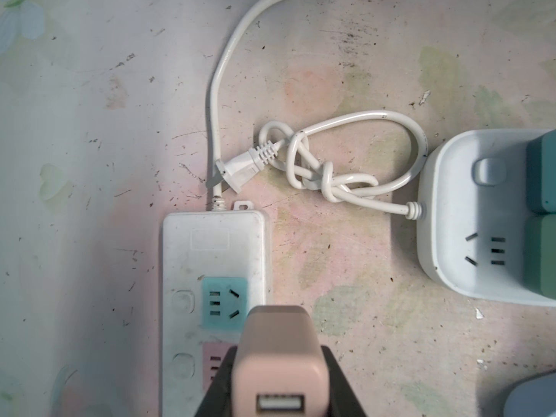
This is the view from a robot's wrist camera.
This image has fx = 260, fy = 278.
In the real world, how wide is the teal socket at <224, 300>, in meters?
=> 0.033 m
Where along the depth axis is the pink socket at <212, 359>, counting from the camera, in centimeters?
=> 17.8 cm
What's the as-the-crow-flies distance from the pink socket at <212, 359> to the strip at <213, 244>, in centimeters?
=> 7.3 cm
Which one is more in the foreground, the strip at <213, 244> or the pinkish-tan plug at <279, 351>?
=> The pinkish-tan plug
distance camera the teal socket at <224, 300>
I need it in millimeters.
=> 179 mm
